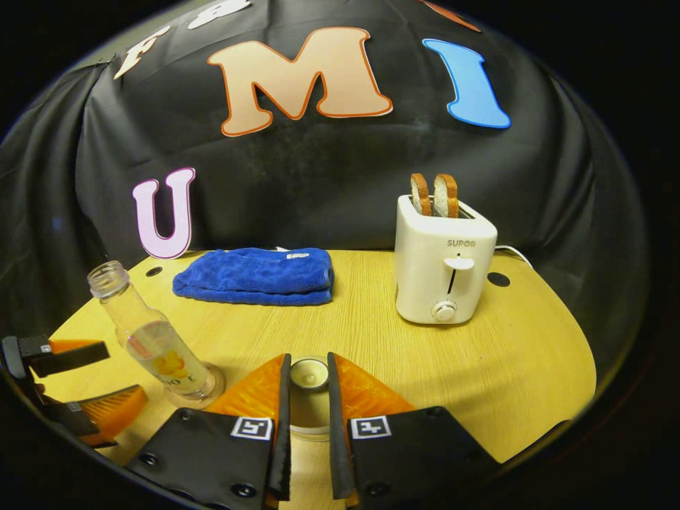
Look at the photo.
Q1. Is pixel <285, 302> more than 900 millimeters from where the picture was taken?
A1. no

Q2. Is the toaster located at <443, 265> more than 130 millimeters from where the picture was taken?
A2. yes

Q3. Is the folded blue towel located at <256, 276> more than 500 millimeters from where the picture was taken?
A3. no

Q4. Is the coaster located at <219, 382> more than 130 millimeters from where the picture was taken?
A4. yes

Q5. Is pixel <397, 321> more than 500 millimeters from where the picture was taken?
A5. no

